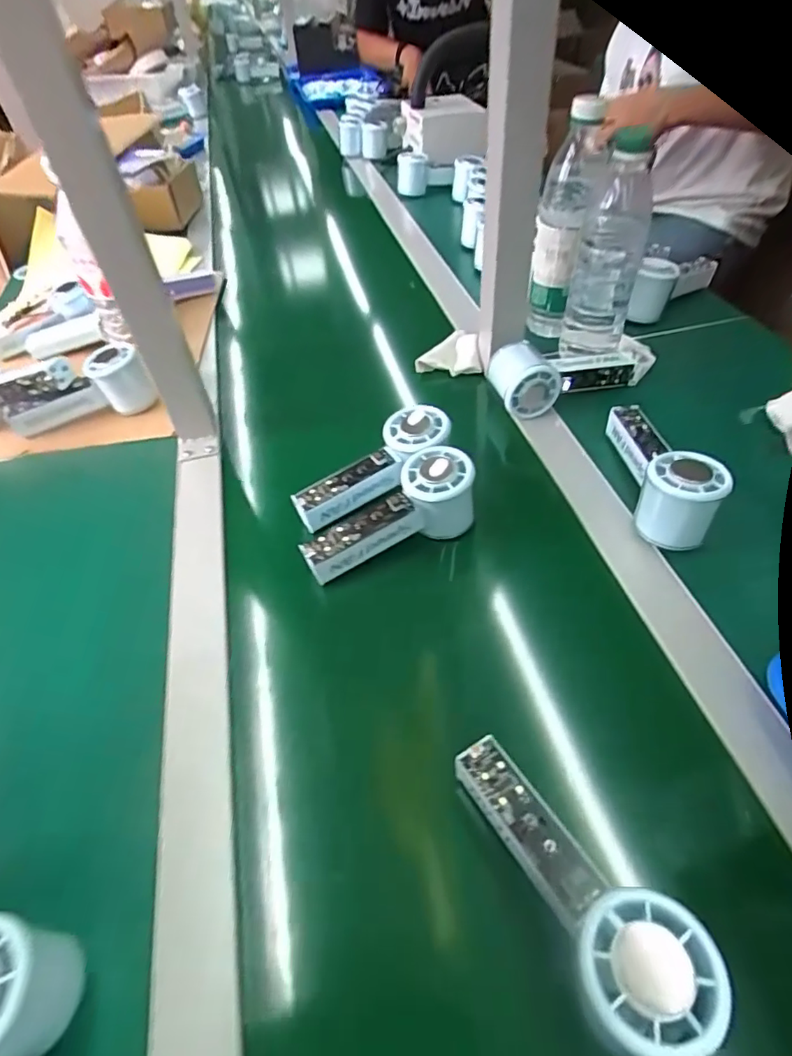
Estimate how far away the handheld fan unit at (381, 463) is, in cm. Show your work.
Edge pixels: (303, 525), (442, 412)
Physical size ≈ 15.5 cm
Size in the image = √((442 − 303)² + (525 − 412)²) = 179 px
Focal length ≈ 540 px
Depth = focal length × physical size ÷ size in the image = 540 × 15.5 ÷ 179 = 46.8 cm
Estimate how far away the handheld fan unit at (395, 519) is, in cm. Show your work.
Edge pixels: (298, 546), (473, 483)
Physical size ≈ 15.1 cm
Size in the image = √((473 − 298)² + (546 − 483)²) = 186 px
Depth = focal length × physical size ÷ size in the image = 540 × 15.1 ÷ 186 = 43.8 cm
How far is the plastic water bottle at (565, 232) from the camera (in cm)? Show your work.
Edge pixels: (597, 96), (531, 335)
Physical size ≈ 26.7 cm
Size in the image = √((597 − 531)² + (335 − 96)²) = 248 px
Depth = focal length × physical size ÷ size in the image = 540 × 26.7 ÷ 248 = 58.1 cm
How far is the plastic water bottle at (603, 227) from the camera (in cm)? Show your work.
Edge pixels: (639, 125), (587, 356)
Physical size ≈ 23.6 cm
Size in the image = √((639 − 587)² + (356 − 125)²) = 237 px
Depth = focal length × physical size ÷ size in the image = 540 × 23.6 ÷ 237 = 53.8 cm
